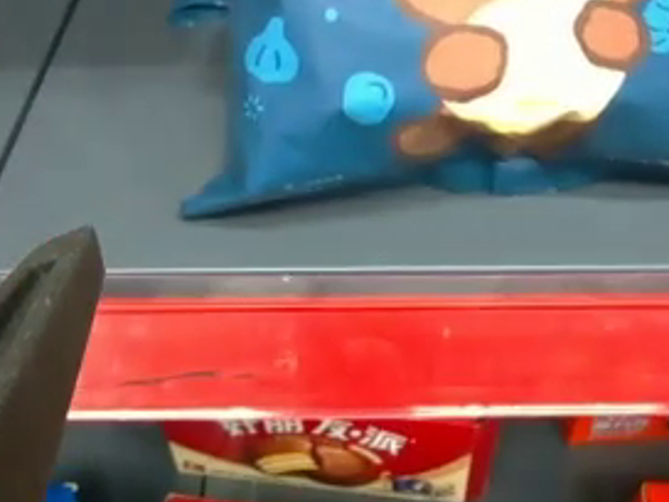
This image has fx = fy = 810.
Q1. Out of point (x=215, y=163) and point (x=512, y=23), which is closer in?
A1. point (x=512, y=23)

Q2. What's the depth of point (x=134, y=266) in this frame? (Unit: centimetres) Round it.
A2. ~25 cm

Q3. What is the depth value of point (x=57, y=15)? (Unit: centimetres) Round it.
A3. ~36 cm

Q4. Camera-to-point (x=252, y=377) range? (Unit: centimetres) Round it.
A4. ~25 cm

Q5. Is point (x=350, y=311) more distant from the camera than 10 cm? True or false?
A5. true

